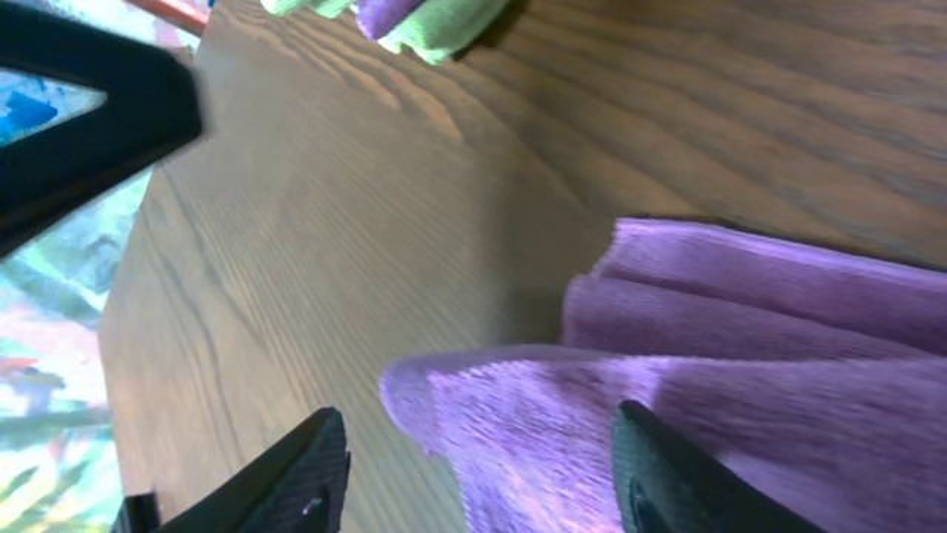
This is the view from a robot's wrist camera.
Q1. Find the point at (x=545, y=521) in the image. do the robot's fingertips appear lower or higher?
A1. higher

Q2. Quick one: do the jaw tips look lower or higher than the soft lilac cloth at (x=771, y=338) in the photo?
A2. lower

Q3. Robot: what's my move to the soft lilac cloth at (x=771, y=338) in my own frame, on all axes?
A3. right 8.0 centimetres, then up 0.1 centimetres, then forward 3.6 centimetres

